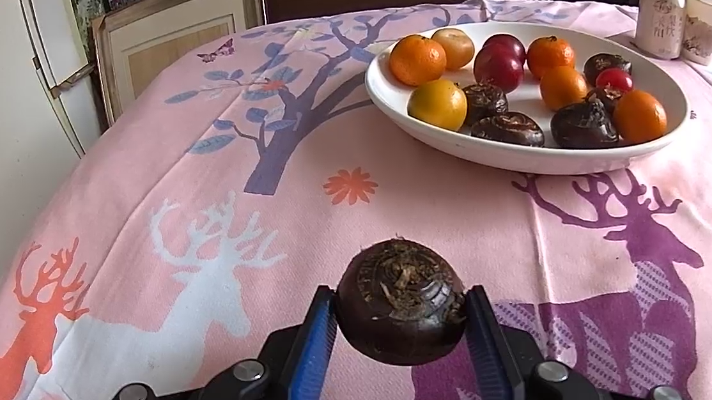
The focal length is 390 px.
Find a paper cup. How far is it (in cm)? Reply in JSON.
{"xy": [708, 17], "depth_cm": 32.6}
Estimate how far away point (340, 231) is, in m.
0.21
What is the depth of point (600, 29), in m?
0.46
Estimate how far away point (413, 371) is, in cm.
14.8
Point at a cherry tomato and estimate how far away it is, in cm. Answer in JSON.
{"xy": [615, 78], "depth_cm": 27.2}
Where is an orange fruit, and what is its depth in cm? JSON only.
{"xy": [417, 57], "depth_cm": 29.9}
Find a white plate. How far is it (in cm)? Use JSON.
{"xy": [651, 78], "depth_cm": 28.1}
